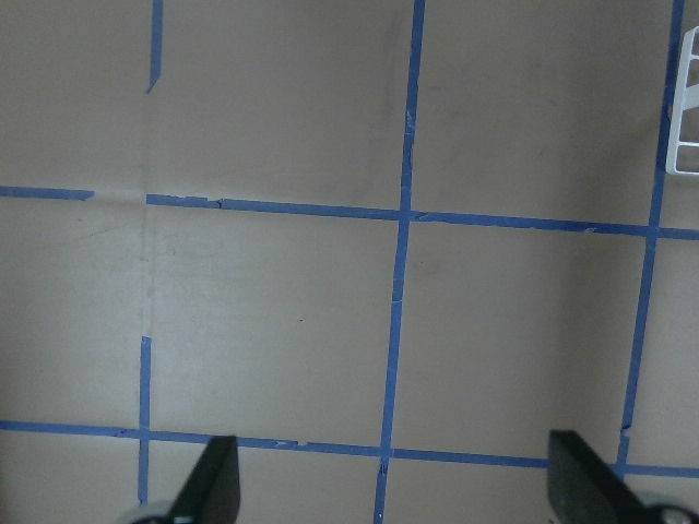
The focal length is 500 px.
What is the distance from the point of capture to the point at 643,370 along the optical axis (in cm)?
50.1

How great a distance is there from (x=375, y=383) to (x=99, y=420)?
28.5 cm

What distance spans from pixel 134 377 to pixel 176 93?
285 millimetres

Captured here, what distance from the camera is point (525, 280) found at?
0.494 metres

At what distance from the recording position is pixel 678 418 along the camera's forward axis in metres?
0.506

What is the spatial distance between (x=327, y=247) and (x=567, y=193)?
23.7cm

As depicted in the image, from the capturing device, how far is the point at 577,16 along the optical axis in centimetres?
46.7

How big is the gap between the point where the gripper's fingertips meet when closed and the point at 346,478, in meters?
0.396

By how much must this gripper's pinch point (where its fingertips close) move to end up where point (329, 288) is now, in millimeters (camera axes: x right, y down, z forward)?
(-37, -31, 339)

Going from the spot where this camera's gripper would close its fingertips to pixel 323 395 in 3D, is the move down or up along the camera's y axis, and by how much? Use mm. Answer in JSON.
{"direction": "down", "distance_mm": 78}

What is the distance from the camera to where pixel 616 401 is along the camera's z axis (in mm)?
505

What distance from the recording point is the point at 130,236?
0.496 meters

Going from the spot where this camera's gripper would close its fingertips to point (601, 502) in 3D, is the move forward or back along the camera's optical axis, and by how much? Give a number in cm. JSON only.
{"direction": "back", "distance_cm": 4.6}

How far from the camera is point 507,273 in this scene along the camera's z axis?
1.620 ft

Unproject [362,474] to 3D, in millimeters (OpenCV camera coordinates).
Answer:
(7, 221, 518)

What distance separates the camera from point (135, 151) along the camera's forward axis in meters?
0.487

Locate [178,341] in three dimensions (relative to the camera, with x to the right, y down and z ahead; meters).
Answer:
(-0.178, 0.083, 0.507)

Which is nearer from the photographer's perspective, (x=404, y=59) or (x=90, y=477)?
(x=404, y=59)

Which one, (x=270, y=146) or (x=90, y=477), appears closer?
(x=270, y=146)

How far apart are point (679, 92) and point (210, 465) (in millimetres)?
526

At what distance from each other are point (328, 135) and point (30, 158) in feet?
0.958

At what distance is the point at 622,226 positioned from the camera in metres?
0.487

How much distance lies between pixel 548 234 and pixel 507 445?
8.58 inches

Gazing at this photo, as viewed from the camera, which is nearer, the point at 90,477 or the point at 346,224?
the point at 346,224

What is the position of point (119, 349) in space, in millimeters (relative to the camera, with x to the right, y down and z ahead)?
(-238, 92, 509)
